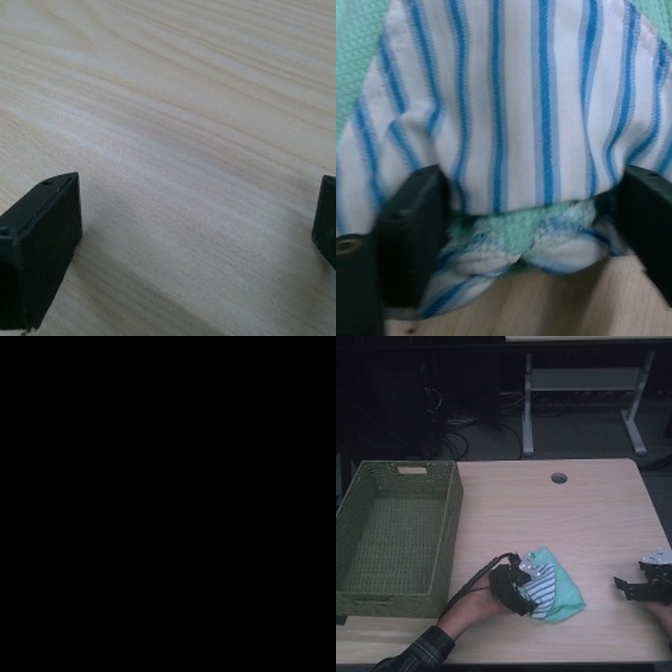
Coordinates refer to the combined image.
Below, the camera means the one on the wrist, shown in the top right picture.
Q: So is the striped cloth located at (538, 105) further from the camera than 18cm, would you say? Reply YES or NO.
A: NO
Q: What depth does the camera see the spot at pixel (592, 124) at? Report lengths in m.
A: I'd estimate 0.084m.
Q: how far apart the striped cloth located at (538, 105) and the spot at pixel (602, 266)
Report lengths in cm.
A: roughly 6.4cm
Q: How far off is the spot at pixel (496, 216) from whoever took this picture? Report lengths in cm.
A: I'd estimate 8.4cm.
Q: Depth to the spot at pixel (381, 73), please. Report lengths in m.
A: Somewhere near 0.090m.
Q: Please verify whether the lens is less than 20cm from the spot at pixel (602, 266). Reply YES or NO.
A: YES
